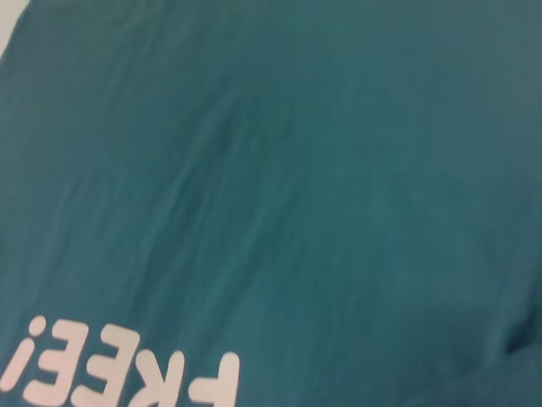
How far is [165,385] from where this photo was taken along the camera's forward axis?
31.1cm

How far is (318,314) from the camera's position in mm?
299

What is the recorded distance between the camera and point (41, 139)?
1.512 ft

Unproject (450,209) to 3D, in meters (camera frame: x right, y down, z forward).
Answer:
(0.103, 0.002, 0.304)

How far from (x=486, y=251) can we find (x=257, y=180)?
157 mm

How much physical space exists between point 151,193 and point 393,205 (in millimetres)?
181

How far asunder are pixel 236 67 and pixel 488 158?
213mm

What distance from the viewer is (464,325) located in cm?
27.0

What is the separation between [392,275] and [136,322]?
16.8 cm

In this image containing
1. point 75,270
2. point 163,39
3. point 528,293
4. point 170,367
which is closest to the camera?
point 528,293

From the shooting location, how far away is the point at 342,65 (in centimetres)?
38.7

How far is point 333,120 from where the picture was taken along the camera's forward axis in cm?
36.6

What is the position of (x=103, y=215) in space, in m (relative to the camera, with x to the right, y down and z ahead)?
(-0.131, 0.008, 0.392)

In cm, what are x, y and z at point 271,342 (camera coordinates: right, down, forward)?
(-0.3, 8.0, 30.1)

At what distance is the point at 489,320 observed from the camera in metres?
0.27

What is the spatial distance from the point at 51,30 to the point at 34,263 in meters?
0.28

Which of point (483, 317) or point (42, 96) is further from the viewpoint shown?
point (42, 96)

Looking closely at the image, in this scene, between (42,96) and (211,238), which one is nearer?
(211,238)

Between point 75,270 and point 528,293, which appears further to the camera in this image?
point 75,270

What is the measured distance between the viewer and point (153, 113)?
43.0cm

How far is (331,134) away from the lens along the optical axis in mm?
361

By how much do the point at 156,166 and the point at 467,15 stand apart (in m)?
0.26

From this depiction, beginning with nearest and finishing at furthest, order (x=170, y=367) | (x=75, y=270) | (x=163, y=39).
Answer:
(x=170, y=367) → (x=75, y=270) → (x=163, y=39)
